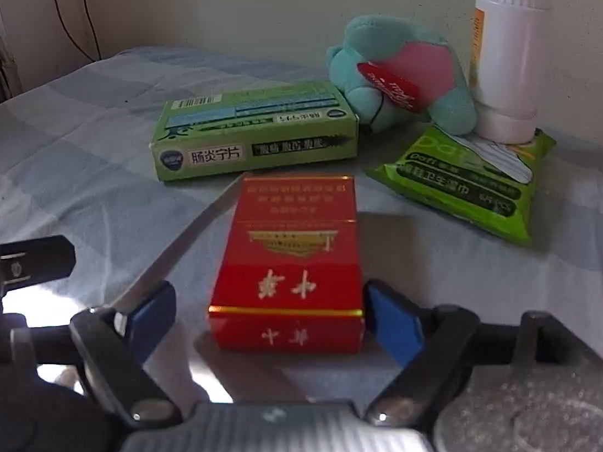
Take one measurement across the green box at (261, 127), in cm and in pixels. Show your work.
True size ≈ 12.7 cm
Edges: (149, 143), (358, 115)
Apparent size = sqrt((358 - 149)^2 + (143 - 115)^2) = 211 px
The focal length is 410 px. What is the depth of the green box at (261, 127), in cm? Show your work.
Depth = focal length * true size / apparent size = 410 * 12.7 / 211 = 24.7 cm
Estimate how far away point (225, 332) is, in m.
0.15
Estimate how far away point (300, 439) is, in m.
0.05
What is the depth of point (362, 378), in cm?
14.4
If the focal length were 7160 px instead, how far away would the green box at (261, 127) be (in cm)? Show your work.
Depth = focal length * true size / apparent size = 7160 * 12.7 / 211 = 431.0 cm
